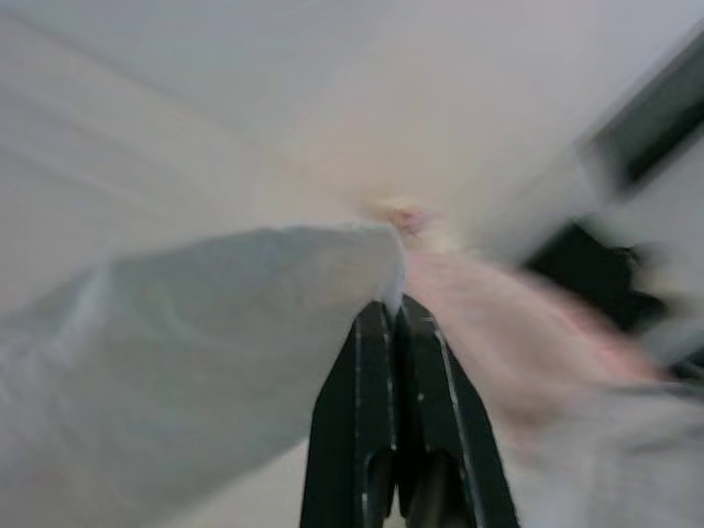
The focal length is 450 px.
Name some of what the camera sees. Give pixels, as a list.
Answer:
- thin white scrap (219, 340)

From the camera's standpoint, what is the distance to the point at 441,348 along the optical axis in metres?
0.08

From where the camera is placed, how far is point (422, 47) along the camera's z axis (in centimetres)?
85.0

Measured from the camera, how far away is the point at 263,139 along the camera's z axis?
32.44 inches

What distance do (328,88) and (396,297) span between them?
2.607ft

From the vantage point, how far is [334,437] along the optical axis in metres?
0.07

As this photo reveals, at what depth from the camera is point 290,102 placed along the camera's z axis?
0.81 metres

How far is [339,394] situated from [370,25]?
2.763ft

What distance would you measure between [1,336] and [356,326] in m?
0.21

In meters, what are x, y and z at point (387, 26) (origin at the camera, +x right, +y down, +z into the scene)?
(0.058, -0.425, 0.802)

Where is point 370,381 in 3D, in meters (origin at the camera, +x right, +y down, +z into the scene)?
(0.002, 0.020, 0.076)

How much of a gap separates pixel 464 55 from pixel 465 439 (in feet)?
3.17

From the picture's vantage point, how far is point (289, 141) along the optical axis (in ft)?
2.78

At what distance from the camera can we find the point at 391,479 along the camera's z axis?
0.220 ft

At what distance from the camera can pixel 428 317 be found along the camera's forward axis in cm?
9.2
